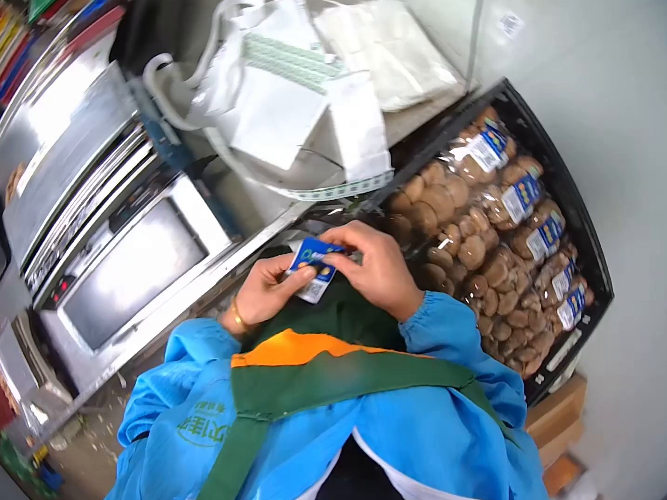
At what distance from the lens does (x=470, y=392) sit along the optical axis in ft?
0.684

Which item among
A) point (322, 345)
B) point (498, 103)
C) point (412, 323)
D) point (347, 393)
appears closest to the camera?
point (347, 393)

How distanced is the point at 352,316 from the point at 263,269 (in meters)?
0.132

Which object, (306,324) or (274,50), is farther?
(274,50)

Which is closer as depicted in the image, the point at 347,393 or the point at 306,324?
the point at 347,393

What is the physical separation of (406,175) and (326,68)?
0.309 metres

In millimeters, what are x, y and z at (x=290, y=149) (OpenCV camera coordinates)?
(-76, -183, 496)

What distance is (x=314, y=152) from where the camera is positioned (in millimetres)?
538

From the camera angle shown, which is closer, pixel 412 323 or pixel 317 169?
pixel 412 323

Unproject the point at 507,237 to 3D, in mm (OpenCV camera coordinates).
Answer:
(362, -24, 515)

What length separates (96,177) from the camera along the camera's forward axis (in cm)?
35.7

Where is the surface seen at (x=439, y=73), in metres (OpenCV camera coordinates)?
(0.223, -0.359, 0.476)

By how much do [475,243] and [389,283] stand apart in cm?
22.3

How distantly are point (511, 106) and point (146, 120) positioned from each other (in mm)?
657

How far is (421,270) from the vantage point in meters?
0.484

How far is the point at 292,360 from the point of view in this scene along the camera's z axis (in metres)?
0.224

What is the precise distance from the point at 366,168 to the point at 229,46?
0.406 metres

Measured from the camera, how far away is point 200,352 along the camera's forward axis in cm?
30.7

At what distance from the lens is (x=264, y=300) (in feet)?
1.119

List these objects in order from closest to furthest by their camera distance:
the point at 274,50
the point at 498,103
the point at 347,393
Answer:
the point at 347,393, the point at 498,103, the point at 274,50

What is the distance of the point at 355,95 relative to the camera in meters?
0.472

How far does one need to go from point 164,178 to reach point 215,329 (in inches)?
10.59

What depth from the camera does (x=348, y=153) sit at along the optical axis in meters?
0.487
